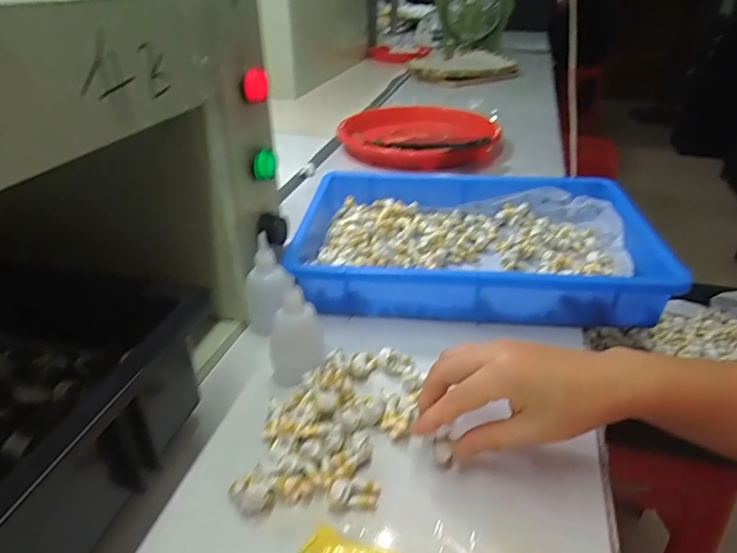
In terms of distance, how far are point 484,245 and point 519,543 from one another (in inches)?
13.94

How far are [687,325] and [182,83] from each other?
0.760 m

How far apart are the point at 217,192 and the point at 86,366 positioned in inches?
6.43

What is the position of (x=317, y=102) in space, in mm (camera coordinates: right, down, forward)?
(-125, -430, 1229)

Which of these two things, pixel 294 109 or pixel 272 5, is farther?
pixel 294 109

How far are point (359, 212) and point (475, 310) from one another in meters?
0.209

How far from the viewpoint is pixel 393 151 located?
2.605 ft

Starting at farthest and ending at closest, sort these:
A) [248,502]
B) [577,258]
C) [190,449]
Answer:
[577,258] → [190,449] → [248,502]

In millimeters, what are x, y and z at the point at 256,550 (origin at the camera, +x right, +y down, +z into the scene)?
(-67, 163, 296)

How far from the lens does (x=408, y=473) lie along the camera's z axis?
0.340 m

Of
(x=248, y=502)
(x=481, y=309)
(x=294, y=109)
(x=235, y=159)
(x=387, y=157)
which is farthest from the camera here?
(x=294, y=109)

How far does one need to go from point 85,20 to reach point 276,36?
1009mm

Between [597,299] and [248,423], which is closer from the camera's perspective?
[248,423]

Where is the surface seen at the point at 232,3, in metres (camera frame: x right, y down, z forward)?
(-0.101, -0.203, 0.373)

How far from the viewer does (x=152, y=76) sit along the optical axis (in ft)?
1.015

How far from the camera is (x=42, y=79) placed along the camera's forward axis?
24.1 cm

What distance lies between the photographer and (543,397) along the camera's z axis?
29.4cm

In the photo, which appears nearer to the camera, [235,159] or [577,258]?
[235,159]

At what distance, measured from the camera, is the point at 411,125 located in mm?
970

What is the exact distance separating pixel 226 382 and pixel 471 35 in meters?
1.515

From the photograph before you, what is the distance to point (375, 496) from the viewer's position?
32.2 cm

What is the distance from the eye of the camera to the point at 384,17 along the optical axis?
7.128 feet

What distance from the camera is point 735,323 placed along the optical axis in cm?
74.8
